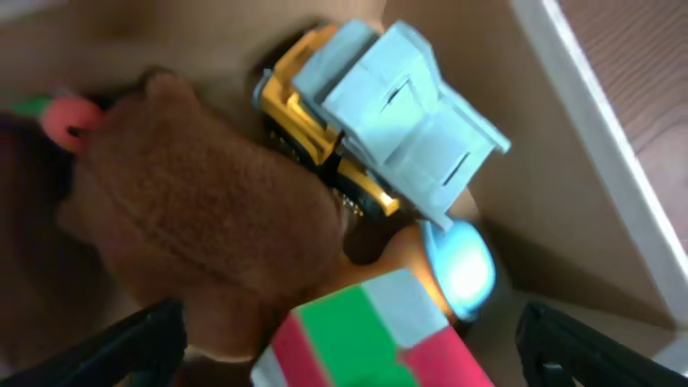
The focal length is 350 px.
The brown plush toy is located 5.2 cm from the end effector's fingertips.
The straight-line distance between the gripper tips and the light blue ball is 7.6 cm.
